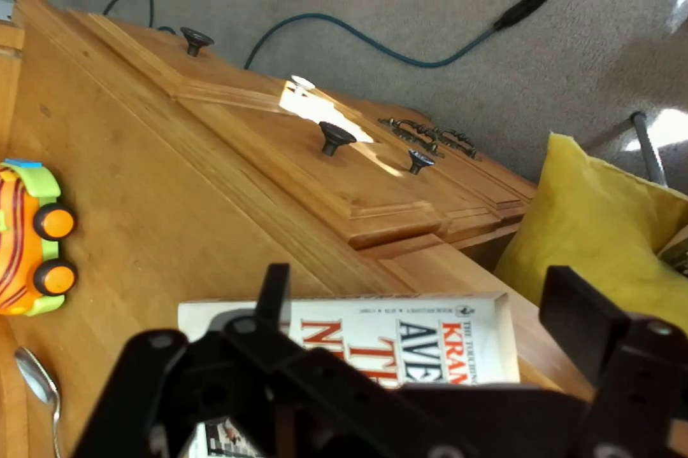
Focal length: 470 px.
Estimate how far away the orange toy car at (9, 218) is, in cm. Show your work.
Physical size ≈ 11.9 cm
Edge pixels: (8, 159), (12, 315)
Size in pixels = √((12 - 8)² + (315 - 159)²) = 156 px
Distance from the camera = focal length · physical size / size in pixels = 470 · 11.9 / 156 = 35.9 cm
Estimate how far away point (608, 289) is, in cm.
37.2
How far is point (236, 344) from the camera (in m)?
0.108
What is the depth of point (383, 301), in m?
0.184
